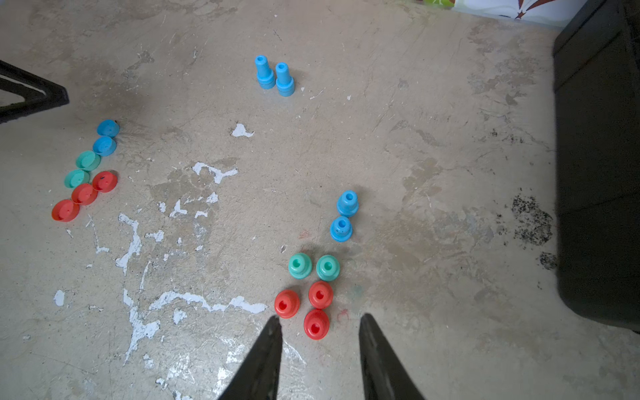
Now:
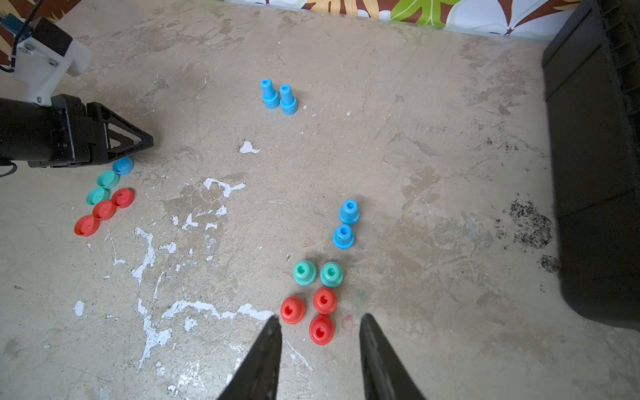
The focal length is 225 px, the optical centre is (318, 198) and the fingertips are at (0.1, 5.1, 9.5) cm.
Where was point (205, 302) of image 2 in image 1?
[195, 294]
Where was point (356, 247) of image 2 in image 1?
[354, 240]
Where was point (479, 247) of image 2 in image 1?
[479, 242]
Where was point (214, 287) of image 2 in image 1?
[204, 279]
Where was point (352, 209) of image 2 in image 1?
[351, 200]
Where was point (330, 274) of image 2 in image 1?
[327, 268]
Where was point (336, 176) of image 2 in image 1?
[334, 164]
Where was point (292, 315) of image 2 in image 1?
[286, 309]
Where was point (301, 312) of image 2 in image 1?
[296, 306]
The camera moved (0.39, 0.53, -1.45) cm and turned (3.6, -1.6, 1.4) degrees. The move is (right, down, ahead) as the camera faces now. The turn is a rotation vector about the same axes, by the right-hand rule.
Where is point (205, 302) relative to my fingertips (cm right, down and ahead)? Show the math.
Same point in image 1: (195, 294)
Lens distortion: small
Corrected for the turn = (195, 294) rotated by (-3.6, 1.6, -1.4) degrees = (202, 313)
Shift in y = 313 - 302 = 11 px
Pixels from centre = 313 - 198 = 115 px
Depth = (focal length · move down - pixels from centre · move ahead) / shift = (225 · 0.53 - 115 · (-1.45)) / 11 = (119.25 - (-166.75)) / 11 = 286 / 11 = 26.0 cm
Right of the camera ≈ -13.0 cm
Down from the camera ≈ 11.2 cm
From the fingertips = (right, down, depth) - fingertips = (-13.0, 11.2, 26.0) - (0.1, 5.1, 9.5) = (-13.1, 6.1, 16.5) cm
Between the fingers? no
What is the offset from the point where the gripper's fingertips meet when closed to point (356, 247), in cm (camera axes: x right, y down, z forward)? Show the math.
Same point in image 1: (354, 240)
Lens distortion: small
Corrected for the turn = (354, 240) rotated by (-3.6, 1.6, -1.4) degrees = (362, 254)
Shift in y = 254 - 247 = 7 px, too small to triangulate
Depth by eye ≈ 27.6 cm
Right of the camera ≈ 4.7 cm
Down from the camera ≈ 5.5 cm
From the fingertips = (right, down, depth) - fingertips = (4.7, 5.5, 27.6) - (0.1, 5.1, 9.5) = (4.6, 0.4, 18.1) cm
Between the fingers? no
